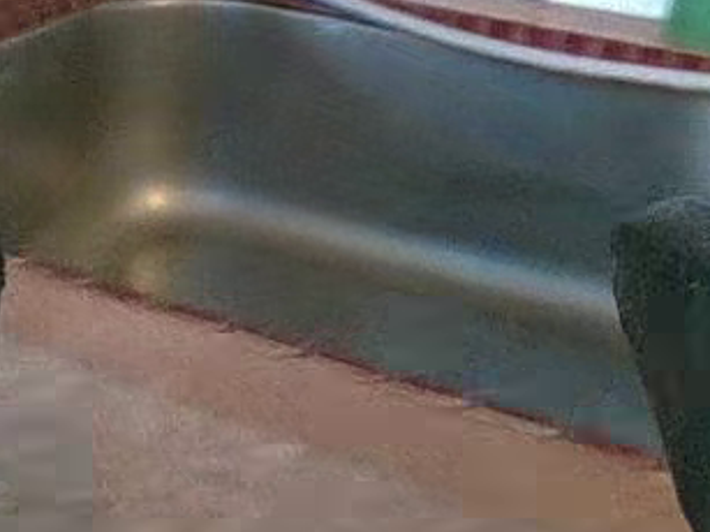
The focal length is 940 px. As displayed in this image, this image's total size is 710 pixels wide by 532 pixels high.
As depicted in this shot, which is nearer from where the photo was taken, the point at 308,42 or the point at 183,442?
the point at 183,442

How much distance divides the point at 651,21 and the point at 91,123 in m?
0.333

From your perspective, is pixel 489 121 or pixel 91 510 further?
pixel 489 121

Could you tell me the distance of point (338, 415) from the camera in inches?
7.98

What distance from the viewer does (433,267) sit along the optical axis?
1.848ft

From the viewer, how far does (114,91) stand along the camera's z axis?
522mm

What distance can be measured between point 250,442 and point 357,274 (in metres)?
0.373

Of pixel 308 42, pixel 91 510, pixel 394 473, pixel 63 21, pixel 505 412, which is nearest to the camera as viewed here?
pixel 91 510

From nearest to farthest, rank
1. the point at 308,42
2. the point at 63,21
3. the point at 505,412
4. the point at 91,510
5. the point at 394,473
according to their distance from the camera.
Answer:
the point at 91,510 < the point at 394,473 < the point at 505,412 < the point at 63,21 < the point at 308,42

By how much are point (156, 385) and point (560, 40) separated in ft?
1.241

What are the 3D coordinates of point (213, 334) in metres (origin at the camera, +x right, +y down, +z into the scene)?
(-0.034, 0.016, 0.221)

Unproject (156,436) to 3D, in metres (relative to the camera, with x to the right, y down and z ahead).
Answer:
(-0.040, 0.034, 0.188)

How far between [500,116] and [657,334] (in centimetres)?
43.2

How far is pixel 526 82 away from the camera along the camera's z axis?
1.661 feet

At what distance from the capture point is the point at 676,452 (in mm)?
97

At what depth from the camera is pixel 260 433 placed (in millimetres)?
193

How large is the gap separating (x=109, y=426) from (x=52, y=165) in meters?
0.337

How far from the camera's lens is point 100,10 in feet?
1.635

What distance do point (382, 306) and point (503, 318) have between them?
68 mm

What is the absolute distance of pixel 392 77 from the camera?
0.527 m

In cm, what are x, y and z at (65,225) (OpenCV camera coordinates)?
(-16.4, -2.2, 51.1)

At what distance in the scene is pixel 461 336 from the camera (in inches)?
20.80

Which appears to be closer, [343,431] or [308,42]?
[343,431]
